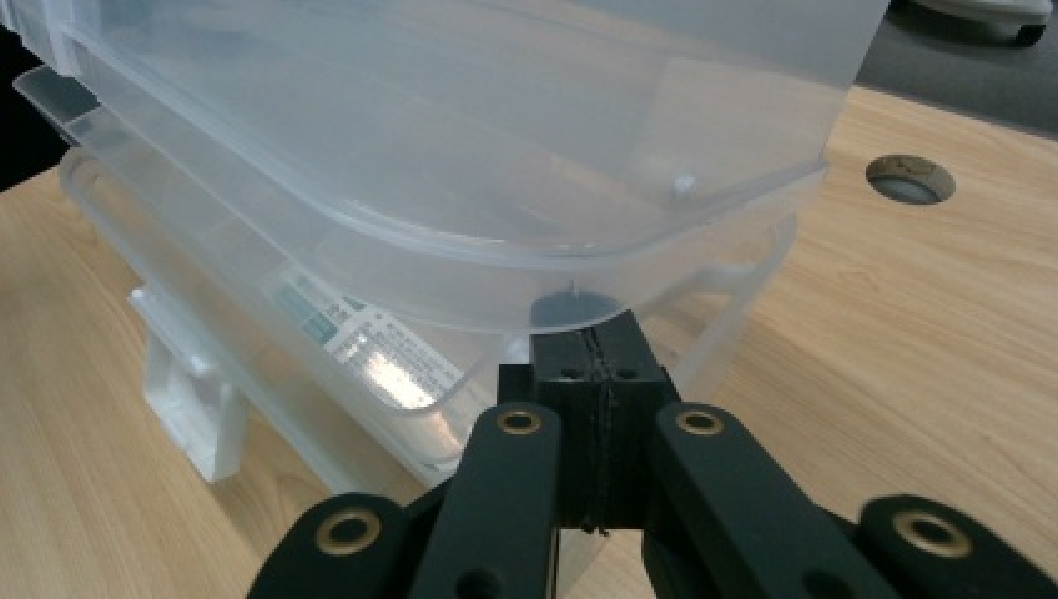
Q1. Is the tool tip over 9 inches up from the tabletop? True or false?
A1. false

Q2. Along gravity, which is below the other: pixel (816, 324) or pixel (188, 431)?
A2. pixel (816, 324)

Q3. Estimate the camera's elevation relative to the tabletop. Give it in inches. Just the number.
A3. 9.7

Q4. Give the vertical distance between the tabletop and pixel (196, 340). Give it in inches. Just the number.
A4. 3.8

